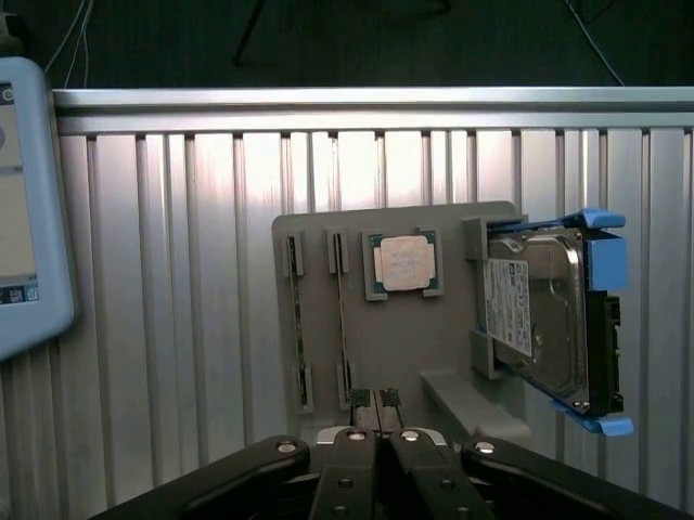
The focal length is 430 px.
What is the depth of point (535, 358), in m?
0.27
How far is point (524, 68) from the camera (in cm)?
121.0
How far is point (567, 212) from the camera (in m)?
0.38
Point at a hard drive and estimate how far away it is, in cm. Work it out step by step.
Pixel: (550, 322)
Edges: (549, 229), (556, 399)
Size in pixels = √((556 − 549)² + (399 − 229)²) = 170 px
Real size ≈ 9.9 cm
Distance from the camera = focal length × real size ÷ size in pixels = 430 × 9.9 ÷ 170 = 25.0 cm
